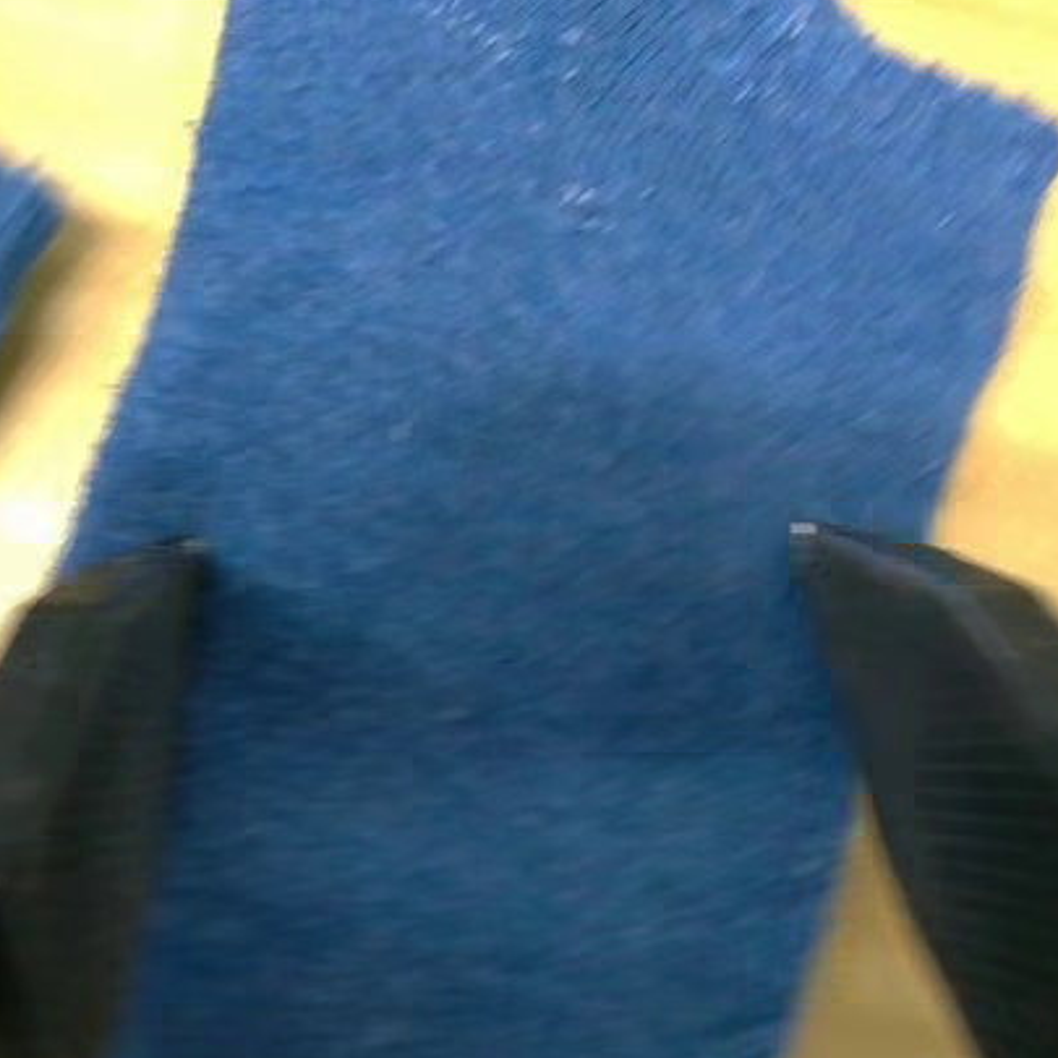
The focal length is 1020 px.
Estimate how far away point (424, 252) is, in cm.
10.8
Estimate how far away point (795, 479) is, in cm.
10.4
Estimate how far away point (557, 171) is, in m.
0.114
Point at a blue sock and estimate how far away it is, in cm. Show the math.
Pixel: (589, 270)
Edges: (136, 375), (784, 560)
Size in the image = sqrt((784 - 136)^2 + (560 - 375)^2) = 674 px
Physical size: about 6.9 cm
Distance from the camera = focal length * physical size / size in the image = 1020 * 6.9 / 674 = 10.4 cm
